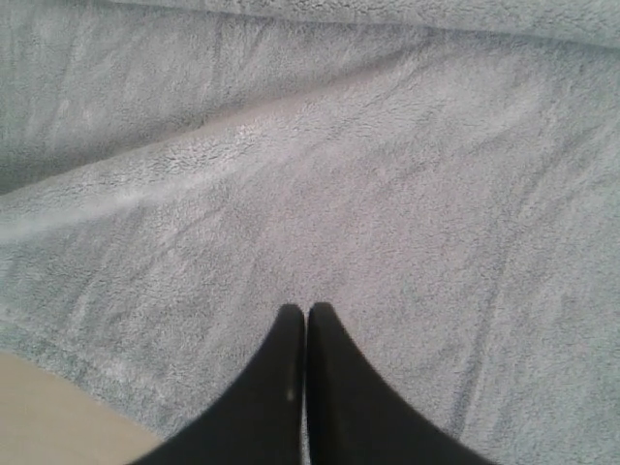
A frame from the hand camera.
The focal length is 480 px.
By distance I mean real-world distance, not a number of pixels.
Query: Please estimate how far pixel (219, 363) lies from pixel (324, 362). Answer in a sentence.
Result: Pixel (219, 363) and pixel (324, 362) sit about 18.8 cm from each other.
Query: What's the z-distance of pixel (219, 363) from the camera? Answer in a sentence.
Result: From the viewpoint of this photo, pixel (219, 363) is 26.1 cm away.
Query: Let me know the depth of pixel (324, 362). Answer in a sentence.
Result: In camera coordinates, pixel (324, 362) has a depth of 8.8 cm.
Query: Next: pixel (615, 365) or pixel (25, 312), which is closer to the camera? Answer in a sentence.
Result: Of pixel (615, 365) and pixel (25, 312), nearest the camera position is pixel (615, 365).
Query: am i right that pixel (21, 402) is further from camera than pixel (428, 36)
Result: yes
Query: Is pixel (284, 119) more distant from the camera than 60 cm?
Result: no
